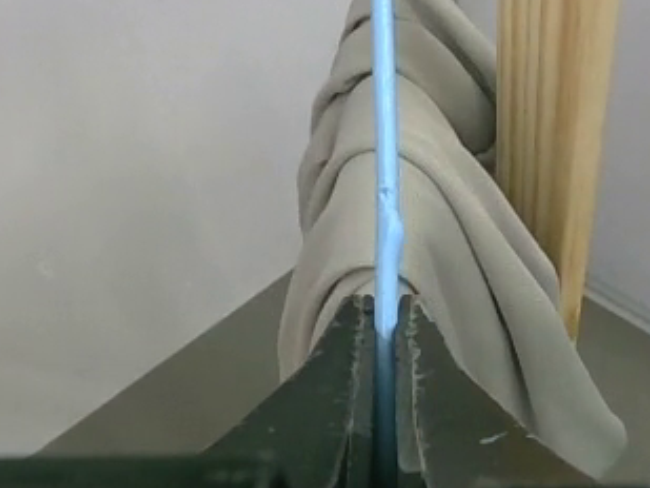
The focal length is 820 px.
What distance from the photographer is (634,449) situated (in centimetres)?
65.6

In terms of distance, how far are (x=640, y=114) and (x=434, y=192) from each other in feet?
1.576

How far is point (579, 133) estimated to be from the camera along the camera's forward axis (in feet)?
0.999

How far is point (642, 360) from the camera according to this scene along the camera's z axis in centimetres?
71.6

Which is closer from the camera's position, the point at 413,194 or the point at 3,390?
the point at 413,194

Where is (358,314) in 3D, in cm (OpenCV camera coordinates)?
(0.6, 1.2, 13.6)

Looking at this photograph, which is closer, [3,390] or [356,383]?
[356,383]

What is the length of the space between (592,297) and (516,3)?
0.544 m

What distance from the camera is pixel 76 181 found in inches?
25.06

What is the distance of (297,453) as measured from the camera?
82 millimetres

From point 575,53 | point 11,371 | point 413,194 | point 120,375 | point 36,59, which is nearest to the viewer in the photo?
point 413,194

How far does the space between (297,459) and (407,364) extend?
1.32 inches

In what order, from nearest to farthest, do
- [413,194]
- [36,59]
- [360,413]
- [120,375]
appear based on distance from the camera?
[360,413] < [413,194] < [36,59] < [120,375]

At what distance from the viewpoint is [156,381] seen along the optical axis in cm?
77.7

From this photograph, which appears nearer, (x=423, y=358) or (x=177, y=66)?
(x=423, y=358)

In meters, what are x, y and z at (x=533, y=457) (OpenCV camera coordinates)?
(0.021, 0.021, 0.081)

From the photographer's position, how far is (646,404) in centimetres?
68.4

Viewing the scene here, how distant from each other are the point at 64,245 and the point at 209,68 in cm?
18.0

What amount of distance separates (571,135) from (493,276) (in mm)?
74

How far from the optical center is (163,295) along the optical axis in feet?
2.468

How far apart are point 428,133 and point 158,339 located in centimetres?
54.6

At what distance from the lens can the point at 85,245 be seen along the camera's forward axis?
66.9 cm

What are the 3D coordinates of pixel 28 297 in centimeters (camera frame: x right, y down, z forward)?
(-23.0, 4.1, 65.8)
